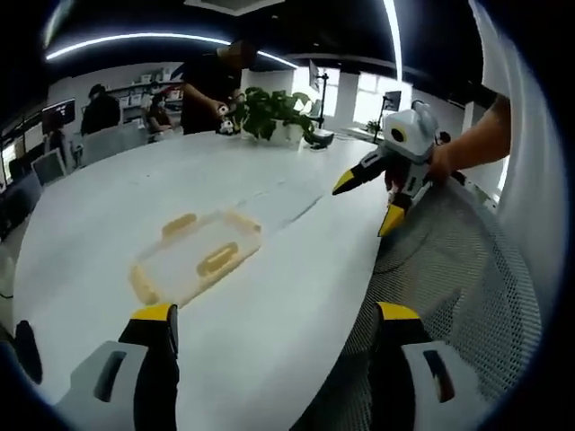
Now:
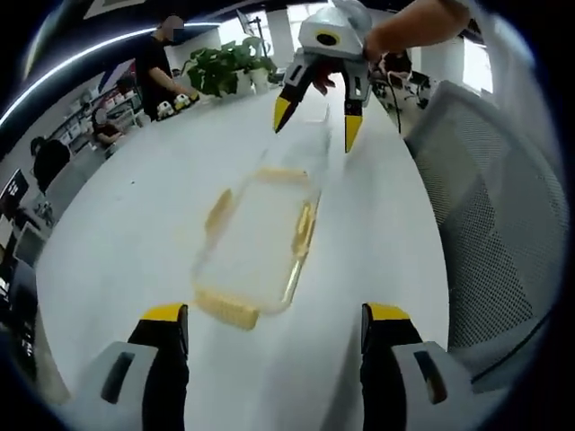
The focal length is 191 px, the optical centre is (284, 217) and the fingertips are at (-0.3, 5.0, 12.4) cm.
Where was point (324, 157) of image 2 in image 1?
[287, 223]
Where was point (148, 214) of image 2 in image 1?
[141, 204]
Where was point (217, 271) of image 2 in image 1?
[152, 264]
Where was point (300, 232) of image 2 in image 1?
[209, 261]
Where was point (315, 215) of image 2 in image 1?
[242, 260]
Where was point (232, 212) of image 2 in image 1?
[189, 231]
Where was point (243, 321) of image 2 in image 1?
[145, 298]
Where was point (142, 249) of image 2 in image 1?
[121, 225]
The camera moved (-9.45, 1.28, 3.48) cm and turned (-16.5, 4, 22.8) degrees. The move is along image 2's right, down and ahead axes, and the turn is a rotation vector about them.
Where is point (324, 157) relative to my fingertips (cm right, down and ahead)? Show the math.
Match in image 1: (287, 223)
Lens distortion: small
With the camera's turn undone = (287, 223) rotated by (16.5, -4, -22.8) degrees = (265, 169)
Parallax in x = 265 − 324 = -59 px
Pixels from centre = 265 − 284 = -19 px
Depth = (focal length × move right − pixels from centre × move ahead) / parallax = (191 × (-9.45) − (-19) × 3.48) / (-59) = (-1804.95 − (-66.12)) / (-59) = -1738.83 / (-59) = 29.5 cm
Right of the camera ≈ 6.5 cm
Down from the camera ≈ -9.7 cm
From the fingertips = (right, down, depth) − fingertips = (6.5, -9.7, 29.5) − (-0.3, 5.0, 12.4) = (6.8, -14.7, 17.1) cm
Would closing now pinch that exact spot? no
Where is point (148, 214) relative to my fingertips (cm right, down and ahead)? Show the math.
Match in image 1: (141, 204)
Lens distortion: too large to triangulate
Depth ≈ 26.1 cm
Right of the camera ≈ -22.8 cm
Down from the camera ≈ -0.5 cm
From the fingertips = (right, down, depth) − fingertips = (-22.8, -0.5, 26.1) − (-0.3, 5.0, 12.4) = (-22.5, -5.5, 13.7) cm
Would closing now pinch that exact spot? no
